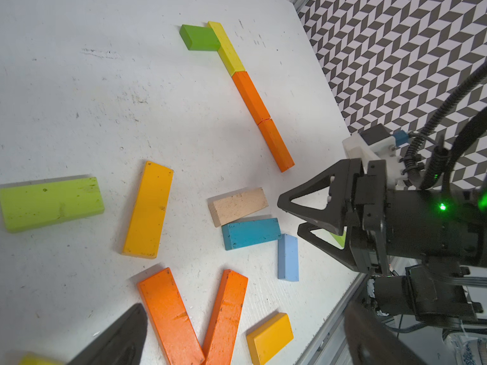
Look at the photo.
To be level with the yellow block at (143, 239), the gripper must still advance 9 cm.
To be level with the pale wooden block at (229, 208), the gripper must still advance 17 cm.
To be level with the green block at (45, 204), the gripper must still advance 8 cm.
The in-plane displacement between the gripper axis and the green block at (45, 204) amounts to 15 cm left and 0 cm up.
